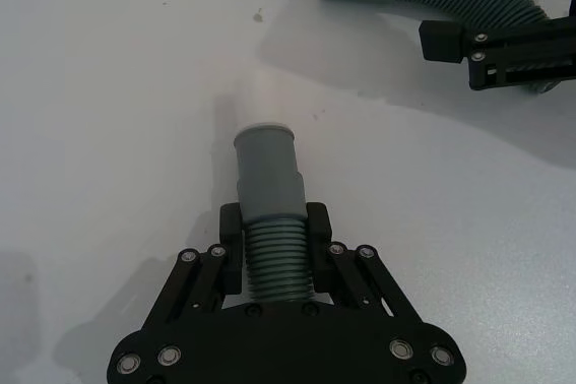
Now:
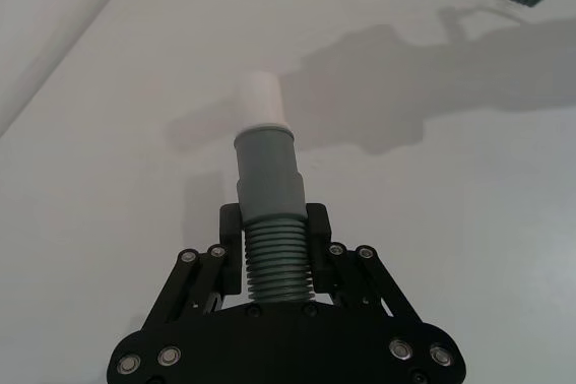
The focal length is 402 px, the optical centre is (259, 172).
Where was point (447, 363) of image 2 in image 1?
on the gripper
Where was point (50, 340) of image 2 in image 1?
out of view
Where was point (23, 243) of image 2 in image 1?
out of view
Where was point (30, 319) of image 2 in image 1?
out of view
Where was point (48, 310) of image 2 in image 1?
out of view
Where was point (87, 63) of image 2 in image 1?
out of view
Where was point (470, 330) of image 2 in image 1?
hidden
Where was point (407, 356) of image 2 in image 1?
on the gripper
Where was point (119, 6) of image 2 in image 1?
out of view
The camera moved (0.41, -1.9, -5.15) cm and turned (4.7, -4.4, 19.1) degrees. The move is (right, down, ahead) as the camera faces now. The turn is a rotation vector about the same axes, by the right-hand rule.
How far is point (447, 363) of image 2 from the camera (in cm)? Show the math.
Match in image 1: it moves with the camera, so can't triangulate
Depth by eye ≈ 9.1 cm
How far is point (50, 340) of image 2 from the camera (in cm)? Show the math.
Match in image 1: out of view, so can't triangulate
Depth by eye ≈ 18.4 cm
